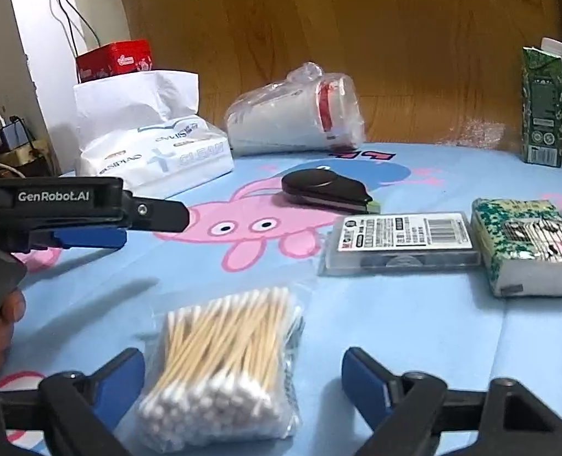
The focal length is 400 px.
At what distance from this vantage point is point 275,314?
0.457 feet

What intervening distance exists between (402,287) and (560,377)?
0.097m

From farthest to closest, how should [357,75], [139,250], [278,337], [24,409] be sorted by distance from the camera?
[357,75]
[139,250]
[278,337]
[24,409]

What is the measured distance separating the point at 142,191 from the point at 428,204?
0.265 meters

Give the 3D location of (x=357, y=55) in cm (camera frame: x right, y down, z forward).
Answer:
(10.6, -23.1, 50.4)

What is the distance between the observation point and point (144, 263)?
0.282m

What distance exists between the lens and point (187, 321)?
5.43 inches

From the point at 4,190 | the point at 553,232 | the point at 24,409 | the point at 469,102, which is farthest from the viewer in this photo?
the point at 469,102

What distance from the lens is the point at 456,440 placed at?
0.359ft

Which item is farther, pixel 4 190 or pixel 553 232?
pixel 553 232

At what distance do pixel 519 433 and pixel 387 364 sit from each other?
10.4 centimetres

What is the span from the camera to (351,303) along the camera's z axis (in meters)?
0.203

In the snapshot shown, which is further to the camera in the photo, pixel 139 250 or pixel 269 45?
pixel 269 45

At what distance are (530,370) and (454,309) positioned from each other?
0.172 feet

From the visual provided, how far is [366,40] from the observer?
1.600 feet

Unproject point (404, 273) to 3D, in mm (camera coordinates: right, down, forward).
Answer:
(69, 24, 218)

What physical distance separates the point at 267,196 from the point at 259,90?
8.07 inches

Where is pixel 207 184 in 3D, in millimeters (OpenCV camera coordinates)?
(-77, -47, 422)

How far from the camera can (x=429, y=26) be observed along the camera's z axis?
1.419 ft

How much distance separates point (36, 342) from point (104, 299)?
5.4 cm

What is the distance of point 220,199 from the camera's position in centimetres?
37.1

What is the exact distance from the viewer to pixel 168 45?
657 millimetres

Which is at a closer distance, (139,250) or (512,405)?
(512,405)
